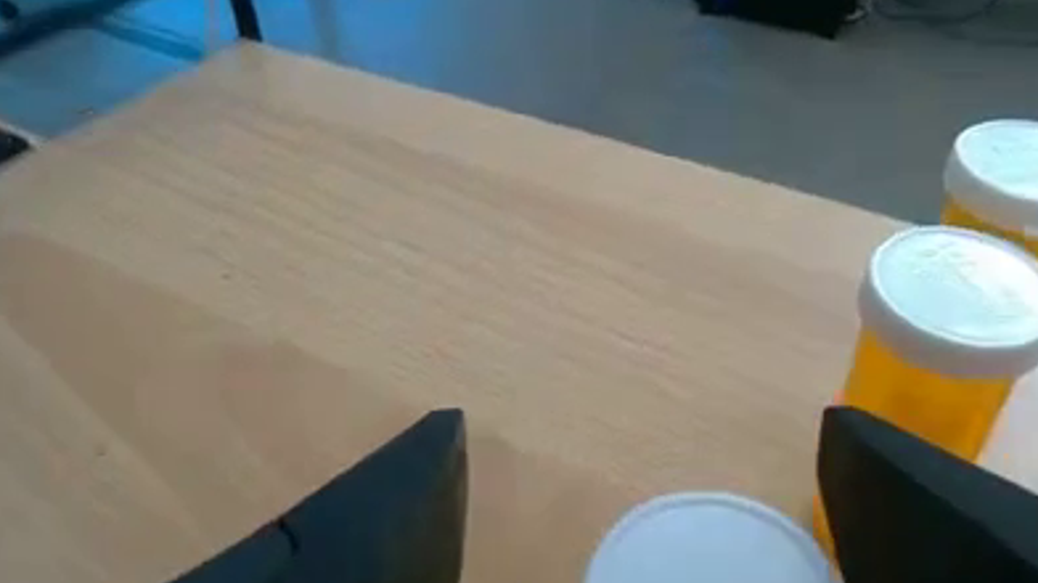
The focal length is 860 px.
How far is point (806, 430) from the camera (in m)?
0.180
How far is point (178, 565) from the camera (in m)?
0.156
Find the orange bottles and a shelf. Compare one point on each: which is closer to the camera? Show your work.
Orange bottles: pixel (951, 348), depth ≈ 11.8 cm
Shelf: pixel (242, 239), depth ≈ 22.7 cm
Depths: 11.8 < 22.7
Closer to the camera: orange bottles
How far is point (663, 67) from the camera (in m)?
2.377
